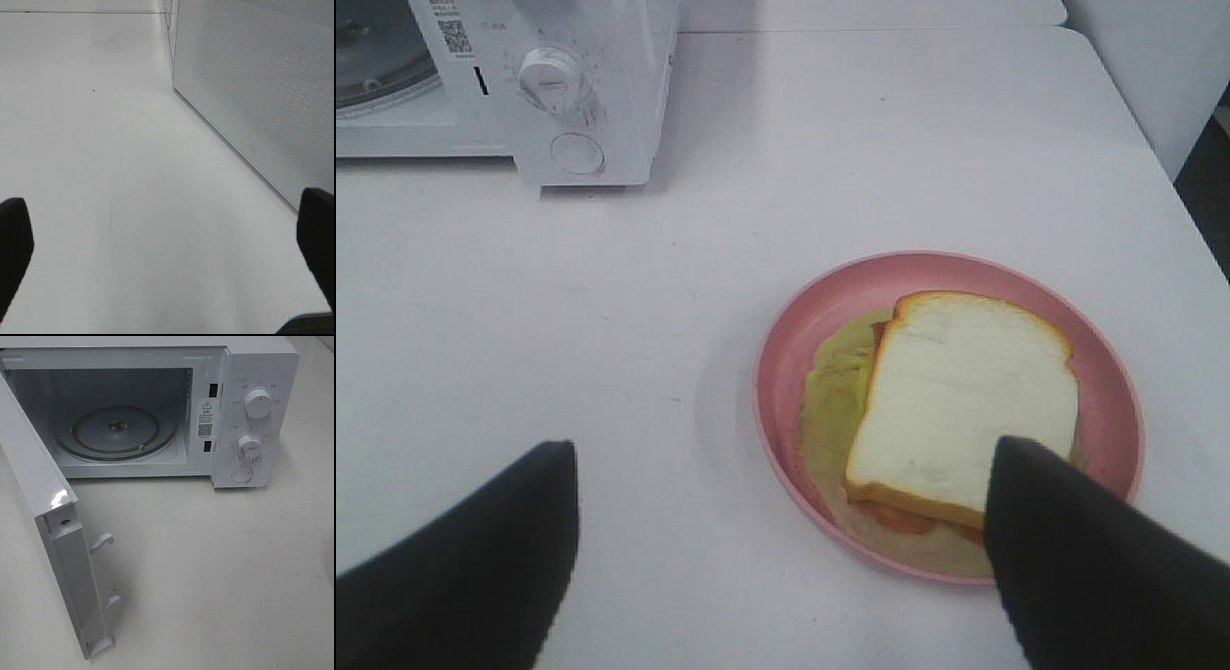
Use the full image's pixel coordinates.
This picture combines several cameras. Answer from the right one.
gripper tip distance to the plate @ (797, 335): 306mm
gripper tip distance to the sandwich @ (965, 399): 255mm
